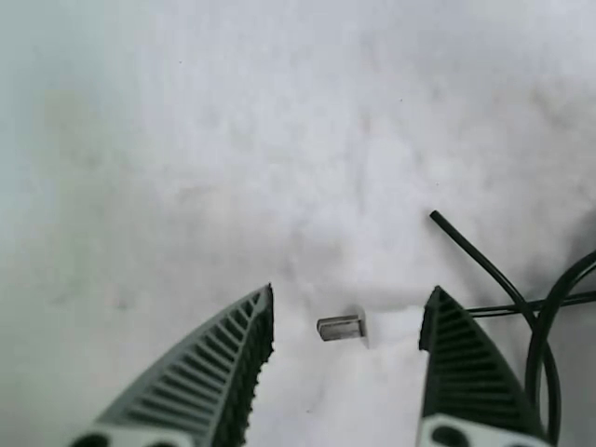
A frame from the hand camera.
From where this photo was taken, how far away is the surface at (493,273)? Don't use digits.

fifteen centimetres

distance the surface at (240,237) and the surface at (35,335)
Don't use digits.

nine centimetres

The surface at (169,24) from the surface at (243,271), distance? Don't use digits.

eleven centimetres

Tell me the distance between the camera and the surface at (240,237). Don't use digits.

seventeen centimetres

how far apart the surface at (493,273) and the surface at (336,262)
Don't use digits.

six centimetres

